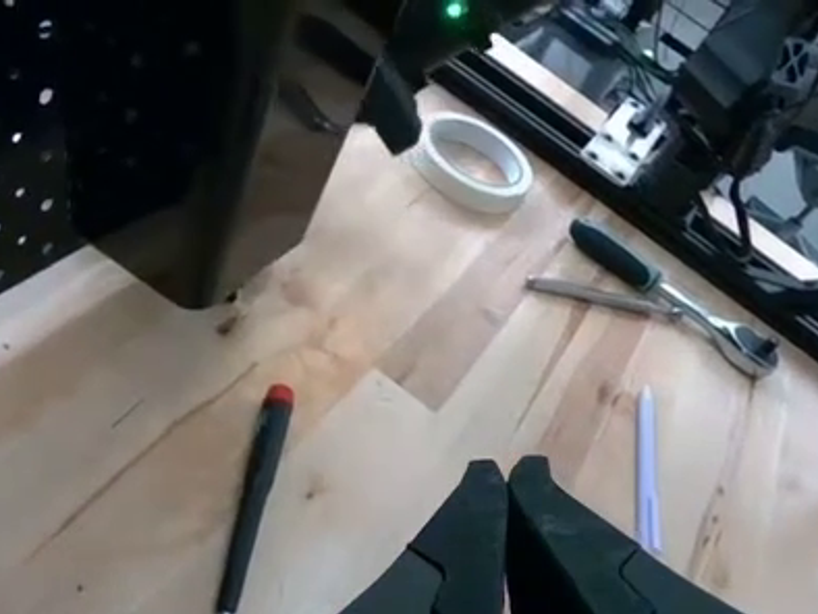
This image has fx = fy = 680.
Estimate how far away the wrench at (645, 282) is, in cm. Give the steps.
Real span ≈ 19.2 cm
Endpoints: (571, 235), (775, 366)
Apparent span = √((775 - 571)² + (366 - 235)²) = 242 px
Distance from the camera = focal length · real span / apparent span = 680 · 19.2 / 242 = 54.0 cm
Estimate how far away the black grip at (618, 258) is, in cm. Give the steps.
Real span ≈ 8.2 cm
Endpoints: (572, 226), (657, 285)
Apparent span = √((657 - 572)² + (285 - 226)²) = 103 px
Distance from the camera = focal length · real span / apparent span = 680 · 8.2 / 103 = 54.1 cm
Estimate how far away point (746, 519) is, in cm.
43.2
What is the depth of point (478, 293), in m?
0.456
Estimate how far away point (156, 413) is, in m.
0.306
